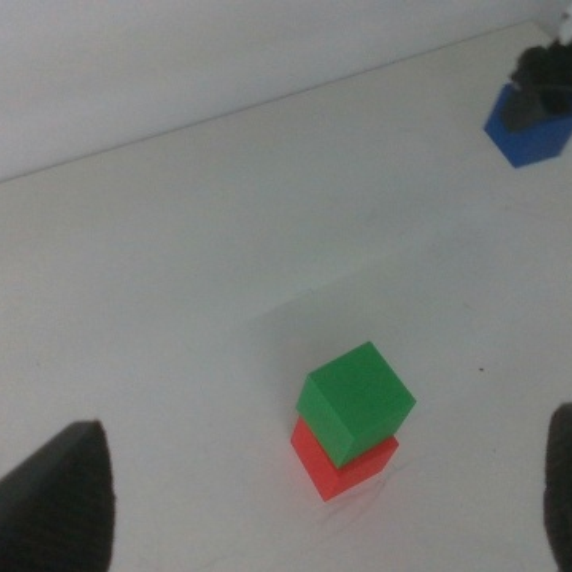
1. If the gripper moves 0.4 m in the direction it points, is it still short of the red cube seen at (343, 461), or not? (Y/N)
N
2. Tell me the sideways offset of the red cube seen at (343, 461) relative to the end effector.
right by 0.016 m
